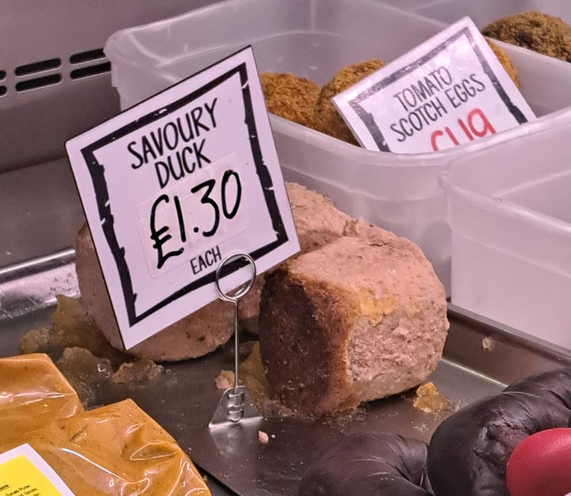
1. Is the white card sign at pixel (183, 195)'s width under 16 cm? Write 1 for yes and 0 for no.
1
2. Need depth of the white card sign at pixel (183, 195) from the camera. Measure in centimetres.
58.1 cm.
